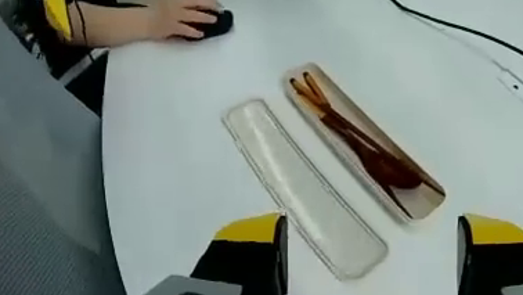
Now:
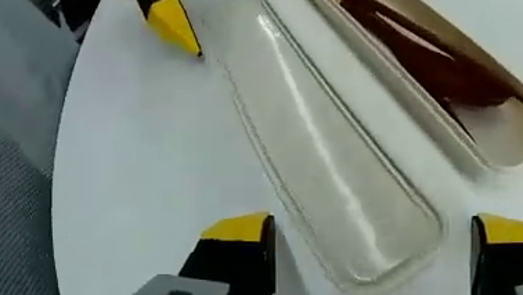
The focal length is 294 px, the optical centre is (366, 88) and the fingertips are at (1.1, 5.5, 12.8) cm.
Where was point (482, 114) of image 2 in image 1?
[406, 192]
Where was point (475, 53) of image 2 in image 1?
[404, 158]
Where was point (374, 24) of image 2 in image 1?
[346, 136]
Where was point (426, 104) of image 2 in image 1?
[376, 188]
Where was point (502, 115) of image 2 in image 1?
[417, 193]
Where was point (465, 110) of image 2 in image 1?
[397, 189]
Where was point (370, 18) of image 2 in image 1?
[343, 133]
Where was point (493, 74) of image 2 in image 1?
[413, 170]
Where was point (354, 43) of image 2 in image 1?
[331, 144]
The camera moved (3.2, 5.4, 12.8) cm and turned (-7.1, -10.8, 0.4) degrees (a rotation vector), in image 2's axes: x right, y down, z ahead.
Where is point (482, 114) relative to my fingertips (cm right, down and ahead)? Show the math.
Match in image 1: (406, 192)
Lens distortion: too large to triangulate
Depth by eye ≈ 13.8 cm
Right of the camera ≈ 5.8 cm
Down from the camera ≈ 1.3 cm
From the fingertips = (right, down, depth) - fingertips = (5.8, 1.3, 13.8) - (1.1, 5.5, 12.8) = (4.7, -4.2, 1.0) cm
Would the fingertips close on that exact spot? no
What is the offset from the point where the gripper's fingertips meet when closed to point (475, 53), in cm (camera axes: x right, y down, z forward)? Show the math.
Match in image 1: (404, 158)
Lens distortion: too large to triangulate
Depth by eye ≈ 15.7 cm
Right of the camera ≈ 6.1 cm
Down from the camera ≈ -2.0 cm
From the fingertips = (right, down, depth) - fingertips = (6.1, -2.0, 15.7) - (1.1, 5.5, 12.8) = (5.0, -7.5, 2.9) cm
Would the fingertips close on that exact spot? no
